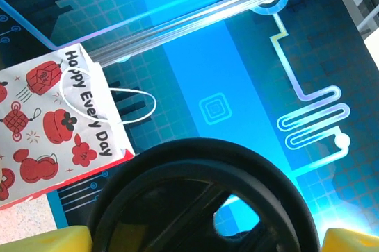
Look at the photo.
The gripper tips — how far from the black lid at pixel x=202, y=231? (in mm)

3 millimetres

